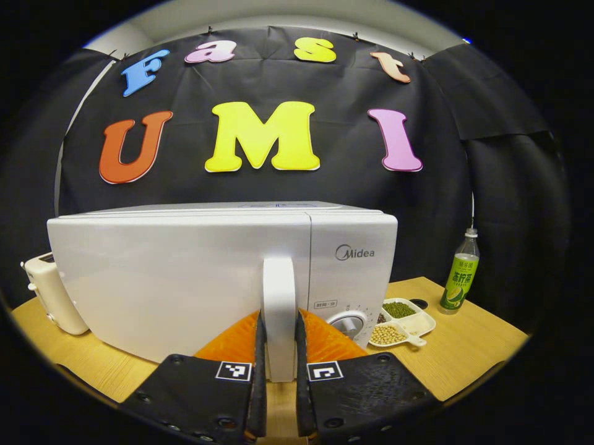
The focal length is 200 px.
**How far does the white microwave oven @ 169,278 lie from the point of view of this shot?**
around 0.114 metres

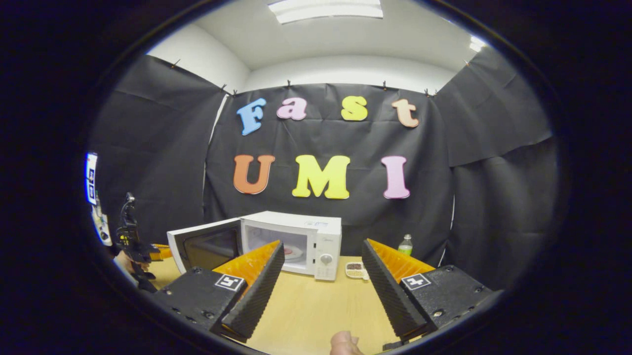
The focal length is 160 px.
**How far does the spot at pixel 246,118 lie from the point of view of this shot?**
around 0.991 metres

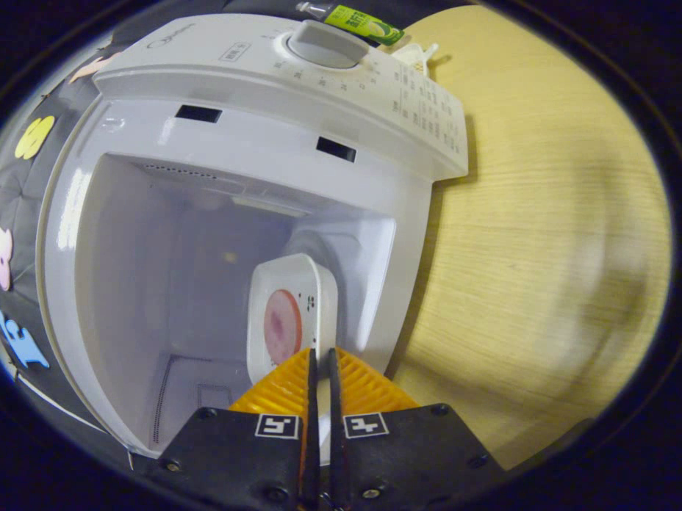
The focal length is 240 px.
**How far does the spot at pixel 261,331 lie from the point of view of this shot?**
around 0.231 metres

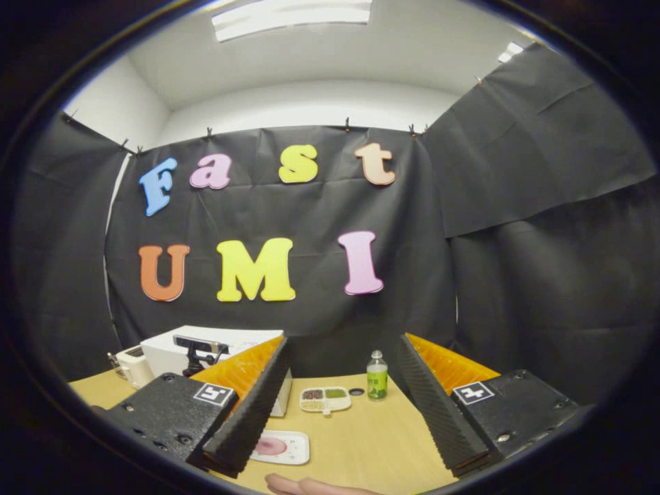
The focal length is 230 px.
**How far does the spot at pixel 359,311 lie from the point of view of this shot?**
around 0.830 metres

